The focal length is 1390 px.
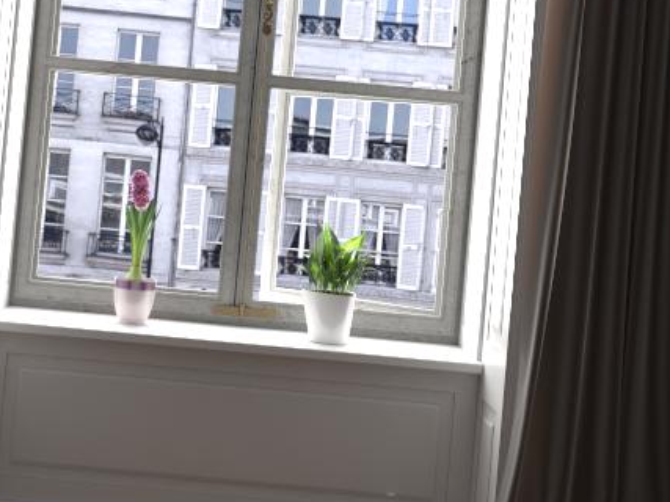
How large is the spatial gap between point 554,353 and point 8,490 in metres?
1.66

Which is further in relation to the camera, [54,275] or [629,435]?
[54,275]

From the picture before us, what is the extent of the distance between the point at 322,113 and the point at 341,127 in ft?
0.41

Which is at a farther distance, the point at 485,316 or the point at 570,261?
the point at 485,316

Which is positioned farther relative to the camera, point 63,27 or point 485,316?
point 63,27

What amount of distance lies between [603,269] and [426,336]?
2.97ft

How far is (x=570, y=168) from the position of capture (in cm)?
376

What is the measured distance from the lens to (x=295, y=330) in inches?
178

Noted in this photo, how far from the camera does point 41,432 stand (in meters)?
4.16

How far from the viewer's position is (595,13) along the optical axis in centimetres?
371

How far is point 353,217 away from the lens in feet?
24.2

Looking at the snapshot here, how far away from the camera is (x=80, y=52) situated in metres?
7.15

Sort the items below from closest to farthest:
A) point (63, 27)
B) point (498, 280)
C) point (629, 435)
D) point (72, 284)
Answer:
point (629, 435)
point (498, 280)
point (72, 284)
point (63, 27)

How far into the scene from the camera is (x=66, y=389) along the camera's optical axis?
164 inches

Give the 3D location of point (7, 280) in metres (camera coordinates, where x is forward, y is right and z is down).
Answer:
(4.37, -1.04, 0.09)

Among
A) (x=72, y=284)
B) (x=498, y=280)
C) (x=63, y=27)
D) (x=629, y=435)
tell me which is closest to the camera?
(x=629, y=435)

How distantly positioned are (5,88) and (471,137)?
1504 mm

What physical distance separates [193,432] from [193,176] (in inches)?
129

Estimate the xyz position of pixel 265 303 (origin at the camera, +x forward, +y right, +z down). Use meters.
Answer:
(4.49, -0.22, 0.17)

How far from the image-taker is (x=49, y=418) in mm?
4154

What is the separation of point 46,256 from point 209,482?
3.26 metres

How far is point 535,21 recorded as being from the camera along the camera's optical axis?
3829 mm

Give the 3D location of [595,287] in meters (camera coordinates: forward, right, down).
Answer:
(3.79, 0.69, 0.09)
